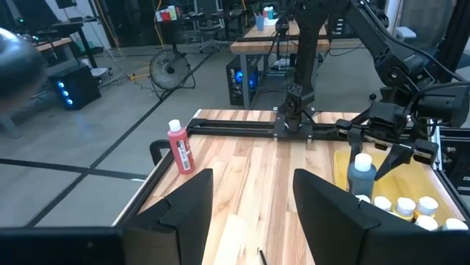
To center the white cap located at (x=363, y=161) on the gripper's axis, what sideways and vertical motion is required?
22.2 centimeters right and 13.9 centimeters down.
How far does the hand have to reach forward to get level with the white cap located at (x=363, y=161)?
29.6 centimeters.
